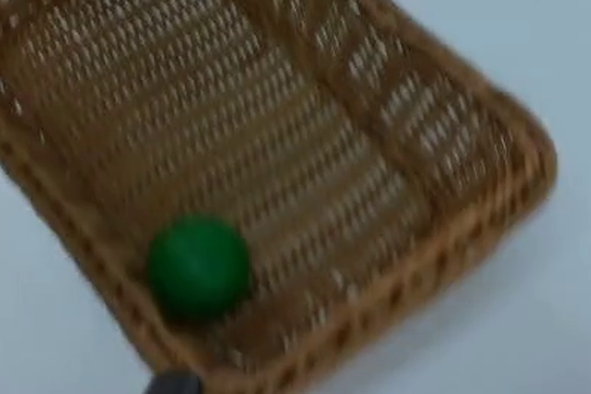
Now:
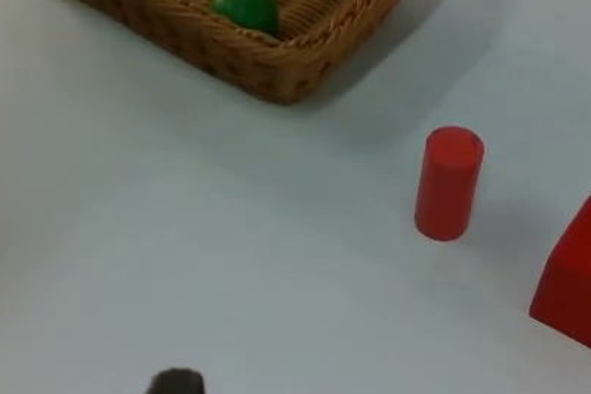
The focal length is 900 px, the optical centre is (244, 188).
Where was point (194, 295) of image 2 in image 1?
out of view
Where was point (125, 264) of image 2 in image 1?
out of view
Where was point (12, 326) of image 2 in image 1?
out of view
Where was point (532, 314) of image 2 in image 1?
out of view
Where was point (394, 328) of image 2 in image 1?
out of view
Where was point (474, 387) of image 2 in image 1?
out of view
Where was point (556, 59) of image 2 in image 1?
out of view
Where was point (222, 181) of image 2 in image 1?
out of view
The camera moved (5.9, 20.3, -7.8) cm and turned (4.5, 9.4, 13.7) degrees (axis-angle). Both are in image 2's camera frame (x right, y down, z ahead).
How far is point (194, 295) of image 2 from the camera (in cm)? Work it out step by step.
Same point in image 1: out of view, so can't triangulate
Estimated depth ≈ 46.8 cm
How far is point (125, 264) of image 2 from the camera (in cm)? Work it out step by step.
Same point in image 1: out of view, so can't triangulate
Estimated depth ≈ 48.3 cm
